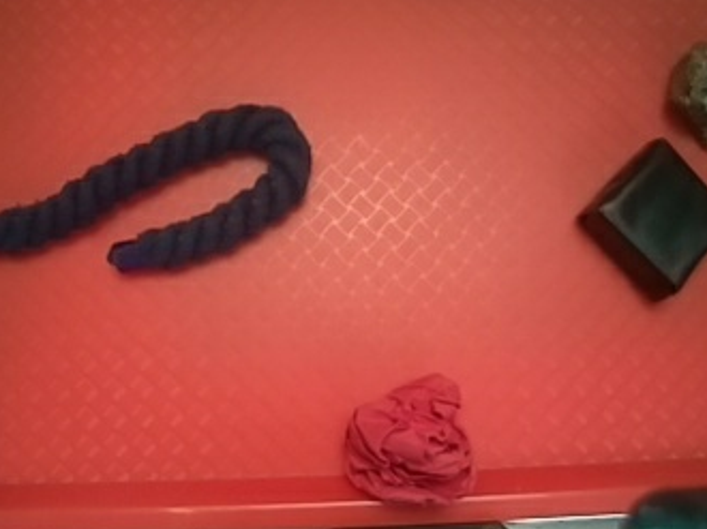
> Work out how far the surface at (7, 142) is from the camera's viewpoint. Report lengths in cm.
Estimated at 31.8 cm.
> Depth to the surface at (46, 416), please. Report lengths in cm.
Around 29.7 cm.
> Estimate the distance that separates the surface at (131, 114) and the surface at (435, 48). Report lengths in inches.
5.4 in or so.
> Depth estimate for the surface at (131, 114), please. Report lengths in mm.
The camera is 319 mm from the surface at (131, 114).
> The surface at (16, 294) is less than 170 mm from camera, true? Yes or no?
No
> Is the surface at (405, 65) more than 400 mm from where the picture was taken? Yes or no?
No
